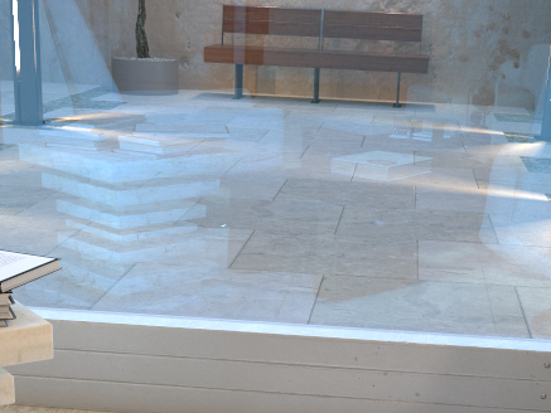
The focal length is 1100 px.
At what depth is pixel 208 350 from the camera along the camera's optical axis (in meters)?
2.59

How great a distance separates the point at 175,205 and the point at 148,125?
192 millimetres

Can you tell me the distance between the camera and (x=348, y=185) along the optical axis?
100 inches

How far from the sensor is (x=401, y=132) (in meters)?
2.51

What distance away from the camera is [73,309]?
2680 millimetres

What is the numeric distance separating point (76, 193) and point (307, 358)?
662mm

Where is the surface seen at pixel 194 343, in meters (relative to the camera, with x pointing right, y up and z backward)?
(-0.19, -0.32, -2.59)

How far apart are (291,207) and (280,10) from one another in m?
0.43

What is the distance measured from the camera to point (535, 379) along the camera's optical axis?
2.51 metres

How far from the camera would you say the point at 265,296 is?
2.62m

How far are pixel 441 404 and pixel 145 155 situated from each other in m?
0.90

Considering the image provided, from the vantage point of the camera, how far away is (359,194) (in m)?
2.54

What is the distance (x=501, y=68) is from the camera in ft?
8.05

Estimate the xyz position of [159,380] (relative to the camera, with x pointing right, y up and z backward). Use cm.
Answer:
(-28, -42, -262)

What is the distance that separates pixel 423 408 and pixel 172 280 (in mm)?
671

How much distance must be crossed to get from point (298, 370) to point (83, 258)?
22.7 inches

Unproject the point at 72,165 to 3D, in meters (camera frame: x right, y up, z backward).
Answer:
(-0.47, 0.09, -2.61)

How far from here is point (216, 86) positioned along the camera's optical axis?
8.33 ft
